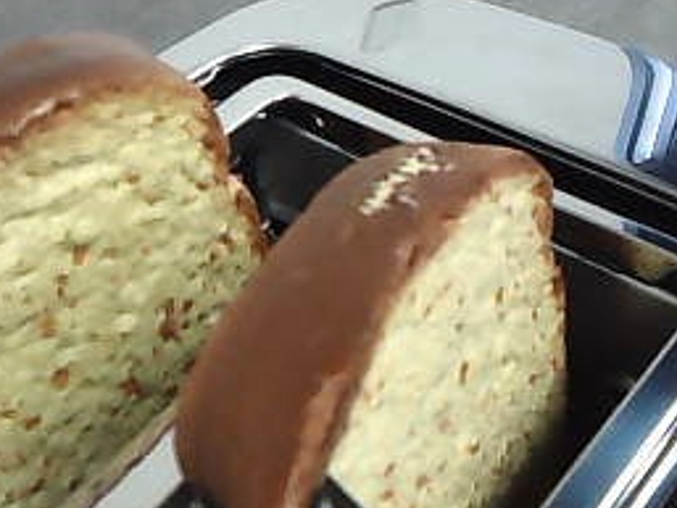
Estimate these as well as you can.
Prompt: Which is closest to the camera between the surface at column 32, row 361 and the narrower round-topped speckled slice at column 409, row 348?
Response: The narrower round-topped speckled slice at column 409, row 348.

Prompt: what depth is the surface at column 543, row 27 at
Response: Around 259 mm.

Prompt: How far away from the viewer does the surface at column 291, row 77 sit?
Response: Around 248 mm.

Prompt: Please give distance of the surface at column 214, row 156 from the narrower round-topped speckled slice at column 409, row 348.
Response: Around 76 mm.

